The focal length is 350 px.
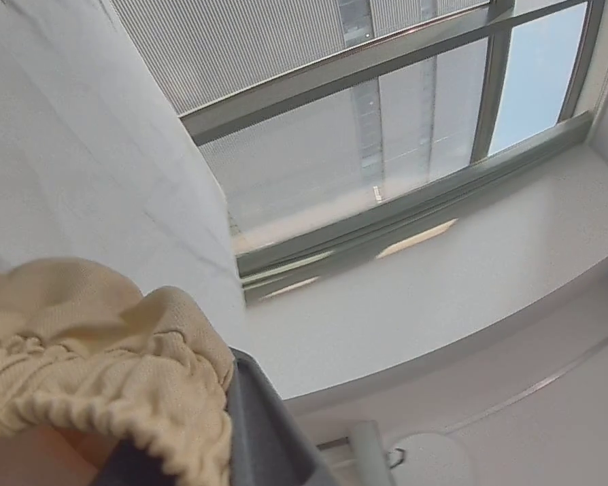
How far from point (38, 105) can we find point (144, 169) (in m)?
0.36

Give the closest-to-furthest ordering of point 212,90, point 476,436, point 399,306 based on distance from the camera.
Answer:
point 212,90, point 399,306, point 476,436

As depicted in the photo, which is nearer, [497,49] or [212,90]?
[212,90]

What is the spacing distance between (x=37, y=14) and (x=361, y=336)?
205.9 centimetres

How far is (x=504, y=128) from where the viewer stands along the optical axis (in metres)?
2.21

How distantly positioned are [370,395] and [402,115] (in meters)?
1.87

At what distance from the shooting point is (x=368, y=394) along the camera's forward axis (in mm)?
2535

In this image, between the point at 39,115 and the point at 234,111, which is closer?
the point at 39,115

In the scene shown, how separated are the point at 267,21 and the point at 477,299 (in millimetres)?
1845

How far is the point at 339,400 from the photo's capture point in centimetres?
239.2

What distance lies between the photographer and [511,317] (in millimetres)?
2026

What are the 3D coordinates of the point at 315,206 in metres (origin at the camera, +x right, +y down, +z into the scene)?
(0.069, -0.216, 2.133)

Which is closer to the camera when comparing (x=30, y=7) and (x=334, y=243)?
(x=30, y=7)

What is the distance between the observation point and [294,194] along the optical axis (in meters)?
1.98

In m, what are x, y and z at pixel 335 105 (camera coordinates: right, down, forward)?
(0.163, -0.618, 1.554)

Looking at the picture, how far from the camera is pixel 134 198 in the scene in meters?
0.64

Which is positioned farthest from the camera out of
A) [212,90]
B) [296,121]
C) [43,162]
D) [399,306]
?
[399,306]

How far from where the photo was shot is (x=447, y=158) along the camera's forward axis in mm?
2254

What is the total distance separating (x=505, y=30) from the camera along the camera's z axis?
145.8 centimetres

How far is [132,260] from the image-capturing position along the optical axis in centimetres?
56.2

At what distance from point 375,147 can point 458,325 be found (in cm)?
109.2

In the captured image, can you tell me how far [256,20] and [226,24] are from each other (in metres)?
0.12

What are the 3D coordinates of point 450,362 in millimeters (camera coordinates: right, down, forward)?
(1050, 854, 2510)
